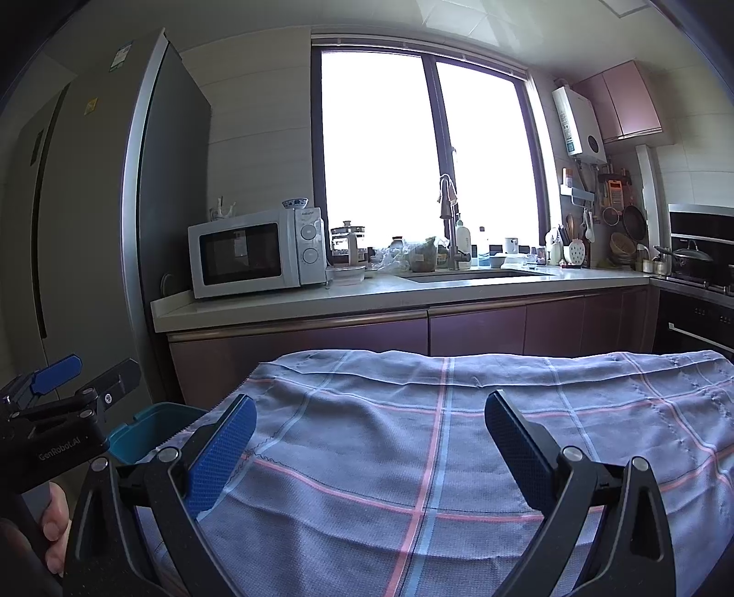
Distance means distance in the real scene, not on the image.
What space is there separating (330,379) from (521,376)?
0.932ft

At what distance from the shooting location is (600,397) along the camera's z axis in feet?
0.908

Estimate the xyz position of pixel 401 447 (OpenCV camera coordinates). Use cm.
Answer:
(3.3, 13.0, 26.4)

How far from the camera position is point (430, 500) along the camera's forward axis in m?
0.191

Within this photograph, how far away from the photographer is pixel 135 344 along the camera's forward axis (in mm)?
539

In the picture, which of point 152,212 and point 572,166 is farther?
point 572,166

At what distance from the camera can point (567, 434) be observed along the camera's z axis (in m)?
0.233

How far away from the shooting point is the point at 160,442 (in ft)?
1.360

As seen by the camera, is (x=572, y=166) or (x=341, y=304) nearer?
(x=341, y=304)

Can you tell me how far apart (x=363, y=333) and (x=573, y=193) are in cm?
162.4

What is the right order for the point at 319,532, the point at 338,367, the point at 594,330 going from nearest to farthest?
1. the point at 319,532
2. the point at 338,367
3. the point at 594,330

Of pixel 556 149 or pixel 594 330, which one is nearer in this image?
pixel 594 330

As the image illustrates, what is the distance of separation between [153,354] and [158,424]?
29.8 centimetres

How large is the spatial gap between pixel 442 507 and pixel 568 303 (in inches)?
37.77

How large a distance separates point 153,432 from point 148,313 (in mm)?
367

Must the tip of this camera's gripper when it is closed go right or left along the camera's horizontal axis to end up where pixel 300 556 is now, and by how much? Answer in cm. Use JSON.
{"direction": "left", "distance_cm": 4.8}

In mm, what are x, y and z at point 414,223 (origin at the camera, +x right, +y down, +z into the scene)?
(240, -493, 1403)

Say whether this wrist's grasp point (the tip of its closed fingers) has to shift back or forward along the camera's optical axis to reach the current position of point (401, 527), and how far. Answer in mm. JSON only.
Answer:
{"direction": "forward", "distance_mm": 38}

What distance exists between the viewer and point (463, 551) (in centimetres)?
13.7

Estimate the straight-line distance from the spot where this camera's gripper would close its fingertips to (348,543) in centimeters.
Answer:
12.8

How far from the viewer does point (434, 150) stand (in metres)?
1.335

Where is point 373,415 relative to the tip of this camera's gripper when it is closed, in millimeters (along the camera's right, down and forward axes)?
(4, 77, 188)

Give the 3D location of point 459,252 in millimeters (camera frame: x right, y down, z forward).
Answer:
(427, -309, 1258)

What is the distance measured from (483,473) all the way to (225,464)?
0.221 m

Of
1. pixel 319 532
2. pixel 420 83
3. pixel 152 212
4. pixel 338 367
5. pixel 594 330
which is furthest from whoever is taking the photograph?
pixel 420 83

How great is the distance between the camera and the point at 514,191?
1480mm

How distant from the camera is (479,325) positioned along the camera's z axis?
77.9cm
